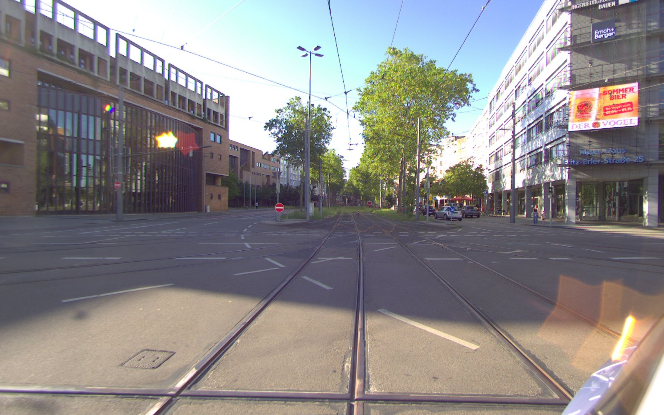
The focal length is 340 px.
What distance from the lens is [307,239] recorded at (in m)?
14.1

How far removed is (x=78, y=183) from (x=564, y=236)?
39.7 metres

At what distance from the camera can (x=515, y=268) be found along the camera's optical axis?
8.23m

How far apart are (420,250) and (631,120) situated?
87.7 ft

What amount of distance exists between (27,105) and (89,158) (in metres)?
9.59

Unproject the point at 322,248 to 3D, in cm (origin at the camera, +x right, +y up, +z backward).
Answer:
(-17, -142, -1138)

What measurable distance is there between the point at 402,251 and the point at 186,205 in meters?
42.5

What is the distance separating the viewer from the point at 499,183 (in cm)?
5679

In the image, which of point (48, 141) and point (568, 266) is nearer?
point (568, 266)

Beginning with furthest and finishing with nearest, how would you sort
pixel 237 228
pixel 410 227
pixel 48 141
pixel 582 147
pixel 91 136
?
pixel 91 136, pixel 48 141, pixel 582 147, pixel 410 227, pixel 237 228

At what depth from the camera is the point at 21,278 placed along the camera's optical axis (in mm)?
6455

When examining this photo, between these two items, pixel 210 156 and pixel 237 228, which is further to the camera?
pixel 210 156

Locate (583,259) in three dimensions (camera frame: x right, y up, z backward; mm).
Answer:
(7298, -1525, -9770)

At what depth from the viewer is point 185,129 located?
153 feet

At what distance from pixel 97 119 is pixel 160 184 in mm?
9580

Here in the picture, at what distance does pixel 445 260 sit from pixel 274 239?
6.96m

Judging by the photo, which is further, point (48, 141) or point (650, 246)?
point (48, 141)

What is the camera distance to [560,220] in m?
31.6

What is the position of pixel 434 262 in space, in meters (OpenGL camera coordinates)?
(2.77, -1.47, -8.88)

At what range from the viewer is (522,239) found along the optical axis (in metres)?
15.2

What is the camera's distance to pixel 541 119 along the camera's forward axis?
37.6 m

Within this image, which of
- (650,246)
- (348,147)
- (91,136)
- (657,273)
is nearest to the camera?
(657,273)

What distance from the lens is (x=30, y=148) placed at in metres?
30.4
